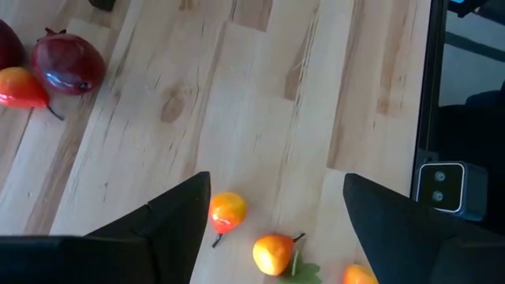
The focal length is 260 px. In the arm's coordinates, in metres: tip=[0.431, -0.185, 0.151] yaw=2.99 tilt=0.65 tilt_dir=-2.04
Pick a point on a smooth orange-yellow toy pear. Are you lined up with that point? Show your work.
Smooth orange-yellow toy pear: pixel (229, 206)
Spot straight below the gripper: (237, 200)
Error right in the image ~ -0.007 m
Error up in the image ~ -0.004 m
Image right, in the arm's axes = (cos(yaw), sin(yaw)) = (cos(2.99), sin(2.99)) = (-0.989, 0.151)
Image up, in the arm's axes = (-sin(yaw), cos(yaw)) = (-0.151, -0.989)
Move = error right * image right + error up * image up = -0.007 * (-0.989, 0.151) + (-0.004) * (-0.151, -0.989) = (0.008, 0.003) m
Target = tip + move = (0.431, -0.185) + (0.008, 0.003) = (0.439, -0.182) m
Length of the move = sqrt(0.008**2 + 0.003**2) = 0.009 m
Lined up (within 0.02 m)? 0.009 < 0.02, so yes
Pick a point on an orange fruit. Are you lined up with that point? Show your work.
Orange fruit: pixel (272, 249)
Spot straight below the gripper: (237, 200)
Error right in the image ~ 0.029 m
Error up in the image ~ -0.039 m
Image right, in the arm's axes = (cos(yaw), sin(yaw)) = (cos(2.99), sin(2.99)) = (-0.989, 0.151)
Image up, in the arm's axes = (-sin(yaw), cos(yaw)) = (-0.151, -0.989)
Move = error right * image right + error up * image up = 0.029 * (-0.989, 0.151) + (-0.039) * (-0.151, -0.989) = (-0.023, 0.043) m
Target = tip + move = (0.431, -0.185) + (-0.023, 0.043) = (0.408, -0.142) m
Length of the move = sqrt((-0.023)**2 + 0.043**2) = 0.049 m
Lined up (within 0.02 m)? 0.049 >= 0.02, so no
